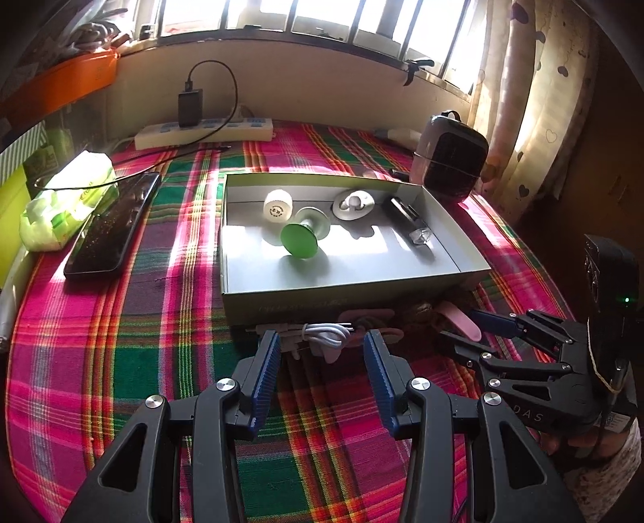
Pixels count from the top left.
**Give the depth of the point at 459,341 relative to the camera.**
The point at 459,341 sits about 6.0 in away.

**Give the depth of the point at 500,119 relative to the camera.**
The point at 500,119 sits about 14.1 in away.

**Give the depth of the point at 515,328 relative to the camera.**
The point at 515,328 sits about 6.2 in away.

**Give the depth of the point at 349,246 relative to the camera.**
The point at 349,246 sits about 9.2 in away.

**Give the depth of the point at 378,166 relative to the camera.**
The point at 378,166 sits about 15.8 in away.

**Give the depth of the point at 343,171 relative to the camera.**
The point at 343,171 sits about 13.7 in away.

